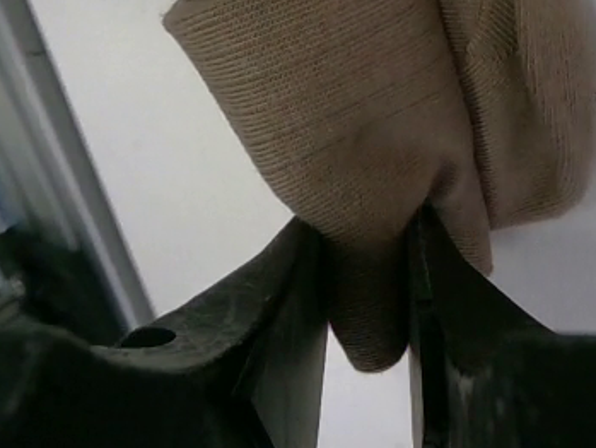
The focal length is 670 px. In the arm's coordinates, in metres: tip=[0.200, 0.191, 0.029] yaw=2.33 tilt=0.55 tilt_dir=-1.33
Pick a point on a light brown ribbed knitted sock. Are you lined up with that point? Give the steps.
Light brown ribbed knitted sock: pixel (383, 55)
Spot straight below the gripper: (413, 163)
Offset right in the picture: about 0.008 m (as if seen from straight overhead; perspective puts the point's pixel left of the landing spot)
Offset up in the picture: about 0.046 m
Picture right, in the arm's axes = (cos(yaw), sin(yaw)) = (cos(2.33), sin(2.33)) = (-0.688, 0.725)
Picture up, in the arm's axes = (-sin(yaw), cos(yaw)) = (-0.725, -0.688)
Move = offset right * picture right + offset up * picture up = 0.008 * (-0.688, 0.725) + 0.046 * (-0.725, -0.688) = (-0.039, -0.026) m
New position = tip + move = (0.200, 0.191) + (-0.039, -0.026) = (0.161, 0.165) m
Length of the move = sqrt((-0.039)^2 + (-0.026)^2) = 0.047 m
Lined up (within 0.02 m)? 0.047 >= 0.02, so no
